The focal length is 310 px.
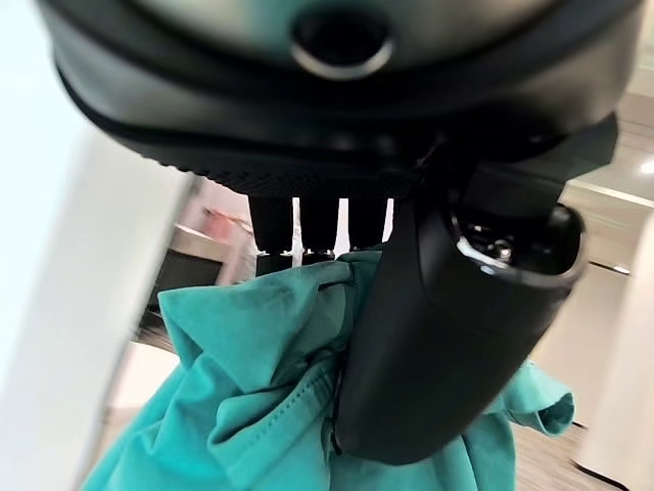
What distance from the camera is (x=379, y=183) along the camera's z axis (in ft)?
0.23

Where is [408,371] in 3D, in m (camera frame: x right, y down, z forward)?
(0.016, 0.026, 0.071)

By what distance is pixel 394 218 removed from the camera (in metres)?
0.08

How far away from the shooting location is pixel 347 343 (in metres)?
0.09

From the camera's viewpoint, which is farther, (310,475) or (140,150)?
(310,475)

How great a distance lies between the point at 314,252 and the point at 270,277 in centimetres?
4.8

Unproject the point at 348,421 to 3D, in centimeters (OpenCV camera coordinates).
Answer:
(0.2, 4.7, 8.9)

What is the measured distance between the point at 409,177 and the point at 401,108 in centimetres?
1.9

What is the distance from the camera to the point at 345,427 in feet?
0.30

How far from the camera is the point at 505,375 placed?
6.9 centimetres

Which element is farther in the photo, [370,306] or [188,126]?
[370,306]

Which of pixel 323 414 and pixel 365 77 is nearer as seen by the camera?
pixel 365 77

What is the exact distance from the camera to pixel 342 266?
93 millimetres

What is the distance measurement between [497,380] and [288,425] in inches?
2.25

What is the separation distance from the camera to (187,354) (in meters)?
0.09

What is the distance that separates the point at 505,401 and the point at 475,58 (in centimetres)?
11.0

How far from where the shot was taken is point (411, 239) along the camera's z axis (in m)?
0.06

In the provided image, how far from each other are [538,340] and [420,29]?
6.0 centimetres

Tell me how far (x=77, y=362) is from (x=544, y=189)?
0.28 meters

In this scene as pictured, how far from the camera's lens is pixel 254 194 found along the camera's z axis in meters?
0.08

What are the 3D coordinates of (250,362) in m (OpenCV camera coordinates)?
(-0.026, 0.030, 0.088)
